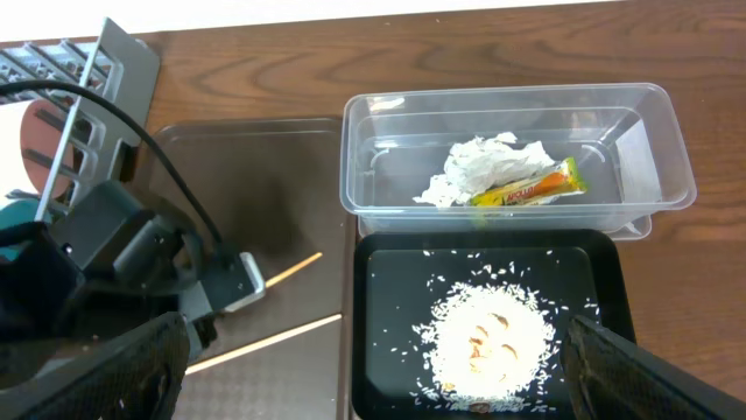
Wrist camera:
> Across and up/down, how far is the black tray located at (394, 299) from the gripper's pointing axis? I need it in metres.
right by 0.026 m, down by 0.196 m
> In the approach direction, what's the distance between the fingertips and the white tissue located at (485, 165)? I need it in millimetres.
349 mm
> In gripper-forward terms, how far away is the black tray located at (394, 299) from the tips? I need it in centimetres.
27.0 cm
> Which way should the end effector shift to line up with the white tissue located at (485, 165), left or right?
right
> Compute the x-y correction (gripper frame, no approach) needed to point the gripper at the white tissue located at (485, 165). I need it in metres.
right by 0.132 m, down by 0.065 m
